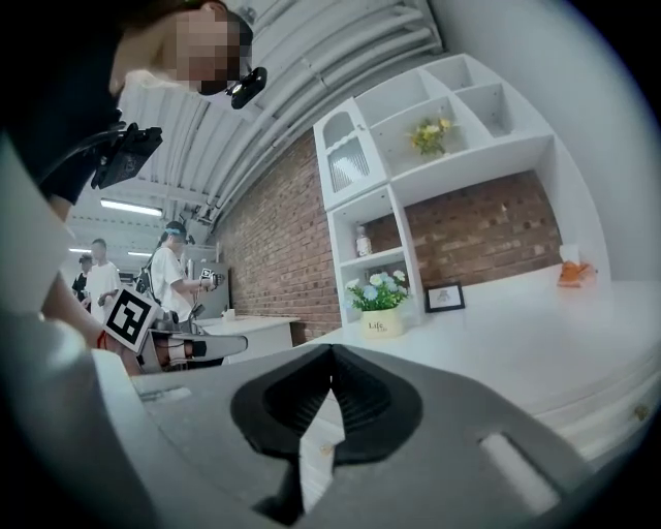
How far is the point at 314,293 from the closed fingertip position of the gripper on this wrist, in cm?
103.5

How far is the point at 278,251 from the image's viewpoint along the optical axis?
4.643 ft

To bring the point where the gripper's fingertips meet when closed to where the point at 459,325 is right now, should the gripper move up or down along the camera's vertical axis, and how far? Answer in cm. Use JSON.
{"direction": "down", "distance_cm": 11.4}

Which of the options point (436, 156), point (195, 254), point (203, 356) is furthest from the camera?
point (195, 254)

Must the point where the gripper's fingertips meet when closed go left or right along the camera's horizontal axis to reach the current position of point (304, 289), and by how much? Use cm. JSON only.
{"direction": "left", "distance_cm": 20.4}

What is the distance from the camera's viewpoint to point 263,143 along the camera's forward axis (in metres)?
1.341

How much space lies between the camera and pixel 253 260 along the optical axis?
5.586 ft

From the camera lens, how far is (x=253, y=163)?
5.286ft

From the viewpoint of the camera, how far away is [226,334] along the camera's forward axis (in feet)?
2.388

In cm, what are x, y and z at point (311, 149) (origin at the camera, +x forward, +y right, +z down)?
(125.8, -18.8, -109.2)

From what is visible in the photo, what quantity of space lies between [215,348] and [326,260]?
92.7cm

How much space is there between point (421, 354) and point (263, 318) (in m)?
1.347

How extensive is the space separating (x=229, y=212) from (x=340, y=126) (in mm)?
2576

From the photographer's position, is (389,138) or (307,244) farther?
(307,244)

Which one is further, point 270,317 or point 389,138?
point 270,317

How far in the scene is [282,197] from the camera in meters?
1.444

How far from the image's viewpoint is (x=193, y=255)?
7.064ft

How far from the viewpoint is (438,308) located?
548 mm

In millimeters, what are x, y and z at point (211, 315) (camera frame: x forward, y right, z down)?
(1752, -1621, 670)

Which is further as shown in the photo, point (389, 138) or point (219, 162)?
point (219, 162)

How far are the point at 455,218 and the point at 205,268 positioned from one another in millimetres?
2634

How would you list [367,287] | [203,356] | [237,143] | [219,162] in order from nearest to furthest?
[203,356], [367,287], [237,143], [219,162]

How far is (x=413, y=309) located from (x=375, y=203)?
1.464 ft

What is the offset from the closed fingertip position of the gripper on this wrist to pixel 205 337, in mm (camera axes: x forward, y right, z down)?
(53, -157, 39)

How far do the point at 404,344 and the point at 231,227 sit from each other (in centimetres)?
276.4

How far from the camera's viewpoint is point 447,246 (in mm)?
640

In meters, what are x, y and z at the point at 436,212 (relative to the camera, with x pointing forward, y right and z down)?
(0.672, 0.522, -0.267)
